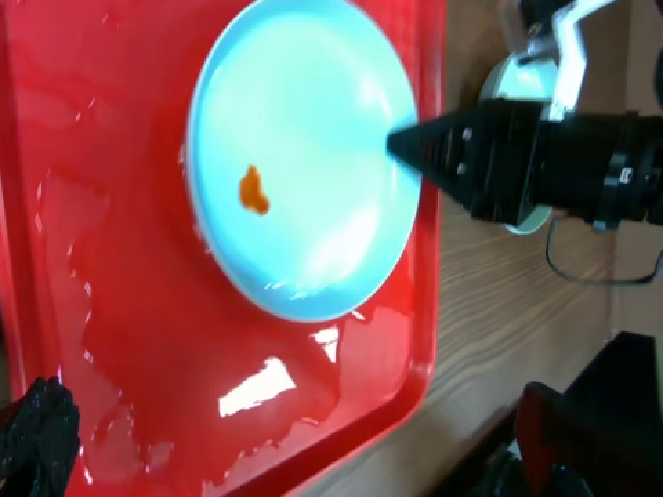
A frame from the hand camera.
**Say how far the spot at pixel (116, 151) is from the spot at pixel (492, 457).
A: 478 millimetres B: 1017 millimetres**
A

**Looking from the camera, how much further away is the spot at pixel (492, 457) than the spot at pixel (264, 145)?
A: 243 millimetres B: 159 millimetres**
A

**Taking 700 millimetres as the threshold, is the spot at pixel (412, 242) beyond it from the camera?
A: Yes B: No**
B

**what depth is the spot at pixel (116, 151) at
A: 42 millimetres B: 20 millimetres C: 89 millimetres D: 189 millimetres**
D

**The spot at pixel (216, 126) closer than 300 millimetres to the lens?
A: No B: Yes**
B

